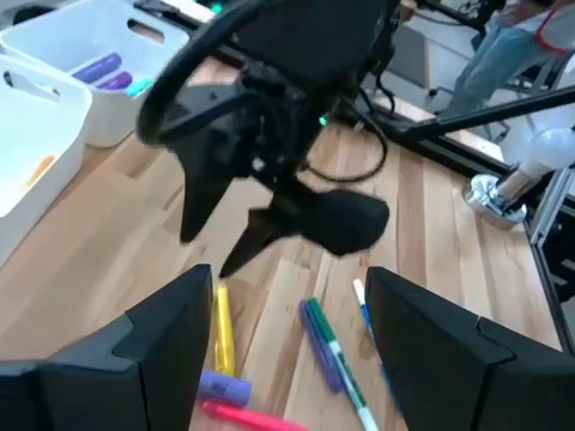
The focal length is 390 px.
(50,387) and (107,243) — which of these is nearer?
(50,387)

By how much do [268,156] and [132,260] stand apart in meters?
0.199

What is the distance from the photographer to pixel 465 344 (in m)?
0.067

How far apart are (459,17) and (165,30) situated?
1433 mm

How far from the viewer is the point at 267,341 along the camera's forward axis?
349 mm

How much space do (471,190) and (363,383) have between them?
42.0 centimetres

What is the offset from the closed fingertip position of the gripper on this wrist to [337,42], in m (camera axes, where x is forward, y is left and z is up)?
(0.051, -0.018, 0.091)

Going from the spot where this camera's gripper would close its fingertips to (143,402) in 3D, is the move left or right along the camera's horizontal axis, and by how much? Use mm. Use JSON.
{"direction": "left", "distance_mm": 24}

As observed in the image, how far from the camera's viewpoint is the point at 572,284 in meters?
0.767

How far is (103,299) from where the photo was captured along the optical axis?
0.317 m

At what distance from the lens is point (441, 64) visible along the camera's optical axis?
11.718 feet

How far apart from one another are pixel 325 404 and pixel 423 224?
0.314m

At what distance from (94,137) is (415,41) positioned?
390.0 centimetres

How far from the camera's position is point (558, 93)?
585 millimetres

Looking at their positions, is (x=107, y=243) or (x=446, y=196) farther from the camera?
(x=446, y=196)

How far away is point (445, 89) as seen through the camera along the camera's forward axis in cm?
323.3

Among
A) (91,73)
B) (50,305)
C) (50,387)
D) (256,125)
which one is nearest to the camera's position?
(50,387)

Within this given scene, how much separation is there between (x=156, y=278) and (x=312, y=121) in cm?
21.0

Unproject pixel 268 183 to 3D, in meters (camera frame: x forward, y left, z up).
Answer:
(0.249, 0.012, 0.020)

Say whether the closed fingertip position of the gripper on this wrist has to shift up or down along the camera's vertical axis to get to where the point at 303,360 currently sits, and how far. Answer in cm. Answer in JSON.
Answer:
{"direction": "down", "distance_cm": 11.1}

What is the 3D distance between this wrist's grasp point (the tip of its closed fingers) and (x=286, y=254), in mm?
318

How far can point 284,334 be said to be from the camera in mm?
360

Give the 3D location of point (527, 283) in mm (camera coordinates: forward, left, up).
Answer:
(552, -330, -93)

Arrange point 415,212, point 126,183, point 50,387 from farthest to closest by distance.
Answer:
1. point 415,212
2. point 126,183
3. point 50,387

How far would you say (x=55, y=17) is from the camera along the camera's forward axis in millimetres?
430

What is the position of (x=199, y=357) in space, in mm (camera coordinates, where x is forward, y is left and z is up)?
(88, 20, -33)

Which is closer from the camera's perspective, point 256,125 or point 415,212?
point 256,125
